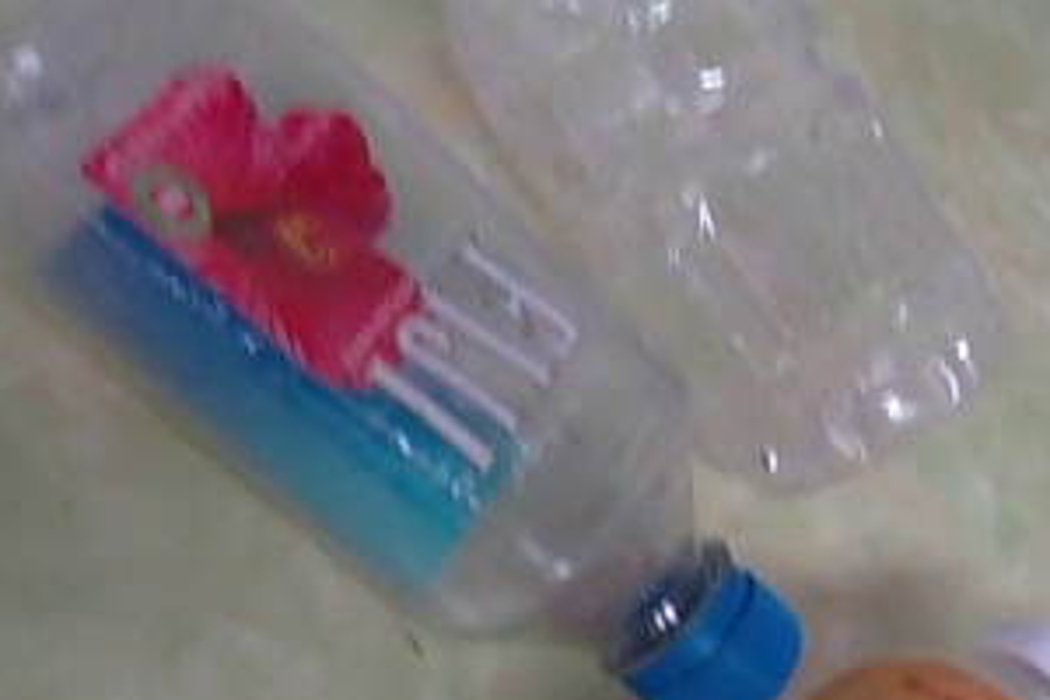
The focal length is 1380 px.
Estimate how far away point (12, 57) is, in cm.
20.7
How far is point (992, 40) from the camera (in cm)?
39.5
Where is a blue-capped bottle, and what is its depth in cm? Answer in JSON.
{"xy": [187, 173], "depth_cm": 20.3}
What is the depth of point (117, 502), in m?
0.233
